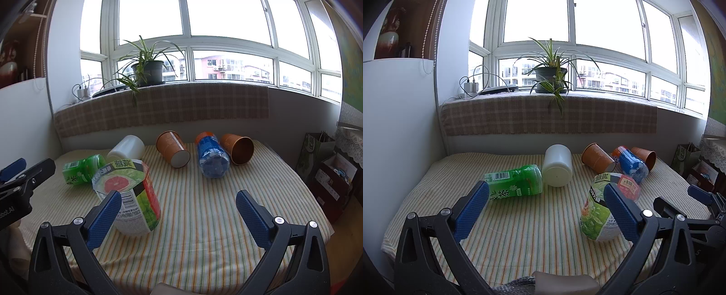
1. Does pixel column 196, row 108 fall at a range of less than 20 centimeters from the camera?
No.
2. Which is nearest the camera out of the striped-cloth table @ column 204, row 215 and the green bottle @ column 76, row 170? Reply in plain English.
Between the striped-cloth table @ column 204, row 215 and the green bottle @ column 76, row 170, the lens is nearest to the striped-cloth table.
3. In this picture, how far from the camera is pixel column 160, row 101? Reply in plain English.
Pixel column 160, row 101 appears at a camera distance of 44.8 centimeters.
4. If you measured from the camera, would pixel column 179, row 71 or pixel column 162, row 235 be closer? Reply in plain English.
Depth-wise, of pixel column 179, row 71 and pixel column 162, row 235, the nearer is pixel column 162, row 235.
